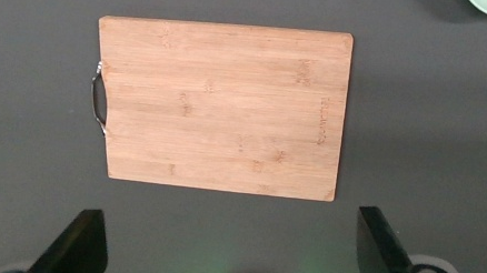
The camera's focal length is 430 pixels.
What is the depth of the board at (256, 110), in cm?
58.7
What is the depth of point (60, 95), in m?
0.614
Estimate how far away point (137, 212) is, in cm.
65.6
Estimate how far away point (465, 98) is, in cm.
55.7
